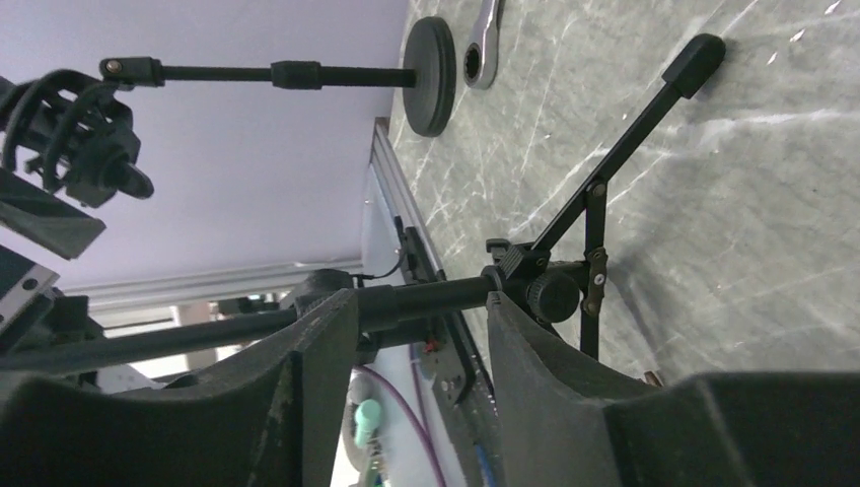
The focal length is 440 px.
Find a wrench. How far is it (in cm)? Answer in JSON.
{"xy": [482, 51], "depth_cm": 31.4}
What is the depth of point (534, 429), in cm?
7.0
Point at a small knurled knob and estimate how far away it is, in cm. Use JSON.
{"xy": [554, 289], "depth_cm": 18.9}
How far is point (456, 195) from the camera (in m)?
0.407
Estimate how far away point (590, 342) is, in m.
0.215
